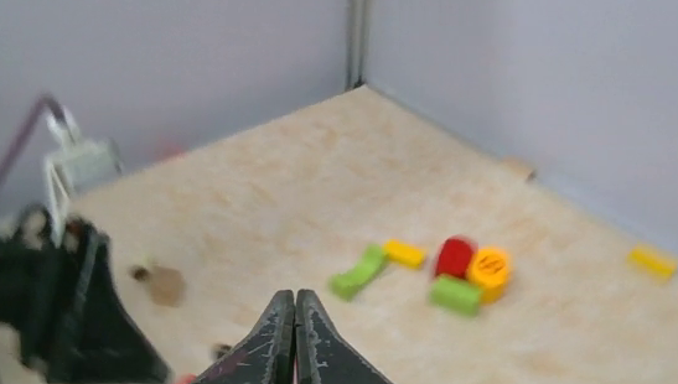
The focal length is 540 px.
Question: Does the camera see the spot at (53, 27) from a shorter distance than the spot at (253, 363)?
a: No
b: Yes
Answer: a

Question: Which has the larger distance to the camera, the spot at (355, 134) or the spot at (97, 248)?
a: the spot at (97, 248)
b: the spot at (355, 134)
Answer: b

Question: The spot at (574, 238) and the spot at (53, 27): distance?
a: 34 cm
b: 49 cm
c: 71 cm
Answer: c

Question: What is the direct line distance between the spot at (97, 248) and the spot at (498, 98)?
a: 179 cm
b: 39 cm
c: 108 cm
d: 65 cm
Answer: d

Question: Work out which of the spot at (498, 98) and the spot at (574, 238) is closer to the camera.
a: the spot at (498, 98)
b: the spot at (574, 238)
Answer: b

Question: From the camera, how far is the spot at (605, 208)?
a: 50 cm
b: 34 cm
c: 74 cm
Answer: c

